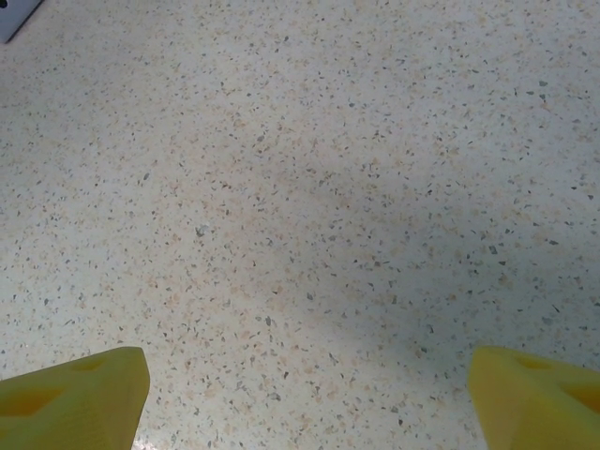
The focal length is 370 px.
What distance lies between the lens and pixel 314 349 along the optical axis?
191 mm

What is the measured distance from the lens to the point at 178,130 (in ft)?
0.857

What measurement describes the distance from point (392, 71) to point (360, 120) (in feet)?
0.133

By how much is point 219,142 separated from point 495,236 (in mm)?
178

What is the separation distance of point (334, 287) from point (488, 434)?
0.388ft

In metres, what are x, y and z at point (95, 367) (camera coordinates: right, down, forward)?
(-0.044, 0.030, 0.078)

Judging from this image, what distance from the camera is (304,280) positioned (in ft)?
0.670

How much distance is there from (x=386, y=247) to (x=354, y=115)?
0.089 metres

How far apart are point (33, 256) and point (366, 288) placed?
230 mm

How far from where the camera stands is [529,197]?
0.191 m

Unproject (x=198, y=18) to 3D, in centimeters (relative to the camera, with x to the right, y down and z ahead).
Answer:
(-8.4, -17.1, 29.6)

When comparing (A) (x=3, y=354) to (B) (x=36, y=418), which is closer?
(B) (x=36, y=418)

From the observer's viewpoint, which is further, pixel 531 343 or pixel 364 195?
pixel 364 195

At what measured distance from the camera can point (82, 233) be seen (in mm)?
251

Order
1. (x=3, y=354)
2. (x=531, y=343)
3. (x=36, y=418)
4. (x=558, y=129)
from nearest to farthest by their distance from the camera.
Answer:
(x=36, y=418) → (x=531, y=343) → (x=558, y=129) → (x=3, y=354)

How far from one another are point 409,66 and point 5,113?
1.098 feet

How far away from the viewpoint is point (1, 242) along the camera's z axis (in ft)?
0.870

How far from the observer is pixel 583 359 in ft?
0.533

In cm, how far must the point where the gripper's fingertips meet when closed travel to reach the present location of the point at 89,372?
4.9

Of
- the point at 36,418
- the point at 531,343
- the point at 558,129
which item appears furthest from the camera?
the point at 558,129

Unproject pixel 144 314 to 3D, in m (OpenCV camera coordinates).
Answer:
(-0.094, 0.052, 0.220)

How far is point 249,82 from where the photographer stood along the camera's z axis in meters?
0.260

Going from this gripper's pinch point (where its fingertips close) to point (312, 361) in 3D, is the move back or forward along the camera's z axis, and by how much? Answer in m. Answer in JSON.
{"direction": "forward", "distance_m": 0.096}

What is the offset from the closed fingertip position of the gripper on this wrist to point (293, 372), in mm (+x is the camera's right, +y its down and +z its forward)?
(-5, 40, 96)

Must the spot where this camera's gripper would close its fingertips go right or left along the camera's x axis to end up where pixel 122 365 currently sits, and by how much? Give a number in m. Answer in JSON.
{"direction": "left", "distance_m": 0.042}

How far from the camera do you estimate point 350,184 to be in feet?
0.711
